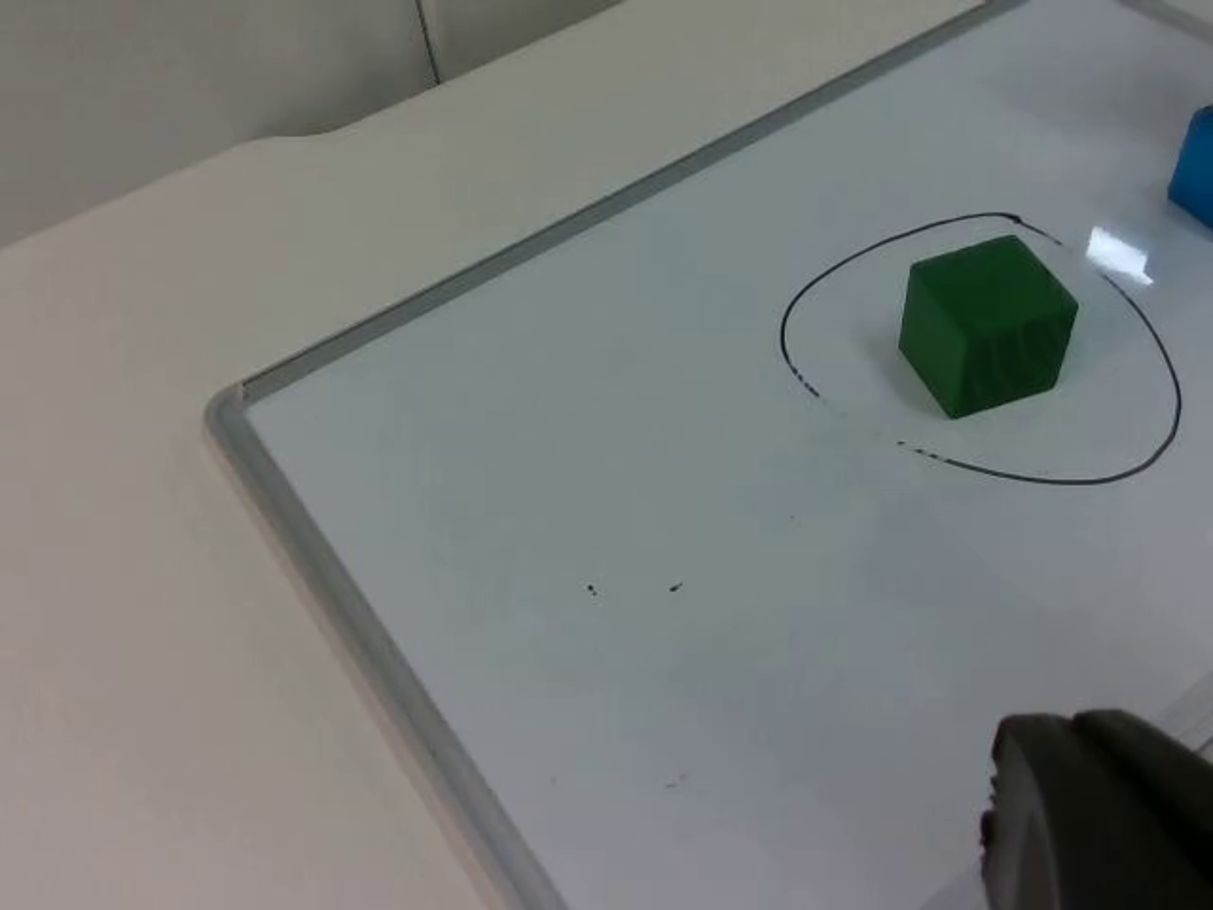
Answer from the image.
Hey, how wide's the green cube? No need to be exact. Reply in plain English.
The green cube has a width of 7 cm.

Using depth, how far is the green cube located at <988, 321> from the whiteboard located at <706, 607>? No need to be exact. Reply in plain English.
The segment joining the green cube located at <988, 321> and the whiteboard located at <706, 607> has a length of 16 cm.

